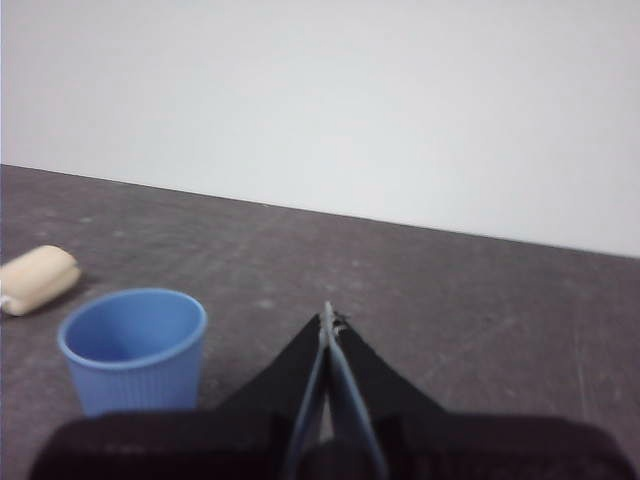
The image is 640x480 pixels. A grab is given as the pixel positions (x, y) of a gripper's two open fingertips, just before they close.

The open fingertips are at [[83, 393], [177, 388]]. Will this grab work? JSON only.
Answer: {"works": false, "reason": "too_narrow"}

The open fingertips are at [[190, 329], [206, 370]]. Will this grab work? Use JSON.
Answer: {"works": false, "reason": "too_narrow"}

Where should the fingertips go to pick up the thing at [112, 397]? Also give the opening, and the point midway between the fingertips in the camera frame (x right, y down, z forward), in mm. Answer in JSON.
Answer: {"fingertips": [[56, 392], [216, 365]], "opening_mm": 90, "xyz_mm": [-115, 86, 277]}

